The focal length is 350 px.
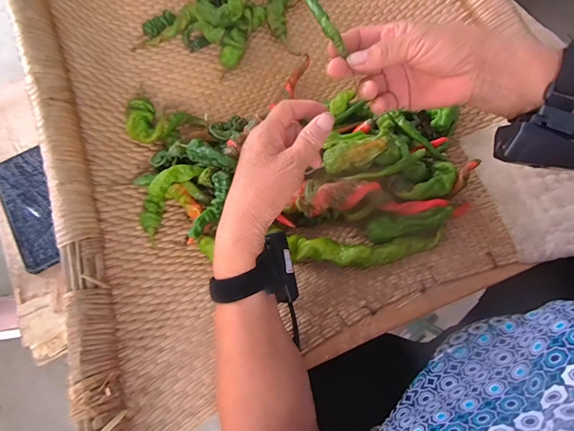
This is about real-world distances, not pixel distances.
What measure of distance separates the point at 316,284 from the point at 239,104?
278mm

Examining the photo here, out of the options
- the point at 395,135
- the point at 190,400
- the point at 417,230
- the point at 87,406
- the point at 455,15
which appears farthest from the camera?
the point at 455,15

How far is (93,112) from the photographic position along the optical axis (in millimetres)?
430

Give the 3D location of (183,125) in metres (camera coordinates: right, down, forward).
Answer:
(-0.140, -0.122, 0.481)

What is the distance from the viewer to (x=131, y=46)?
0.501 metres

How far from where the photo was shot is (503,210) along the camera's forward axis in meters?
0.427

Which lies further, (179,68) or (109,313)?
(179,68)

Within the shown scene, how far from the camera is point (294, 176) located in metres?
0.289

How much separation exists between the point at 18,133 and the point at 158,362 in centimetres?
39.2

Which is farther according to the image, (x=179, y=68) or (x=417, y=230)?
(x=179, y=68)

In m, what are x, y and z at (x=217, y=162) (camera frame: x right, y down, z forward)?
(-0.075, -0.058, 0.384)

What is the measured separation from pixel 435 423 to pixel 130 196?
0.385 m

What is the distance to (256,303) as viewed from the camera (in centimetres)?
29.9

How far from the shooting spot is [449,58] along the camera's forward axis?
11.50 inches

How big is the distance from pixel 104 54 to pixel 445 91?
427mm

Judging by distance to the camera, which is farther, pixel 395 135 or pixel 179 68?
pixel 179 68

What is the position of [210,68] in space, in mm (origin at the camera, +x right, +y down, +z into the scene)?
(-112, -214, 518)

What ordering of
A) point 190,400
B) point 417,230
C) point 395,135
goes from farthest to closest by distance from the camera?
point 395,135 → point 417,230 → point 190,400

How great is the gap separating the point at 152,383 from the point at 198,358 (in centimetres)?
4.6

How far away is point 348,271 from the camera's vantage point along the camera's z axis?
404mm

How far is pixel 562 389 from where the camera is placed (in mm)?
242

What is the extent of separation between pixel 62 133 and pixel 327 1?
0.424 m

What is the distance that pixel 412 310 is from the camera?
1.255ft
